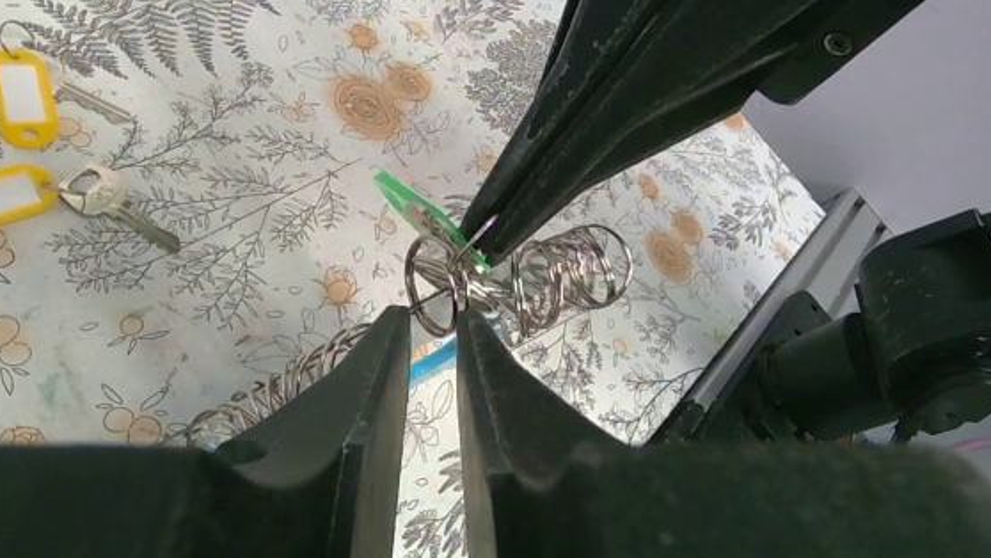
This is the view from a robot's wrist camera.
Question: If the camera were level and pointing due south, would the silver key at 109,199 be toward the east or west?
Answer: East

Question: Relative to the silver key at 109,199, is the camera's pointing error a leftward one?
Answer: No

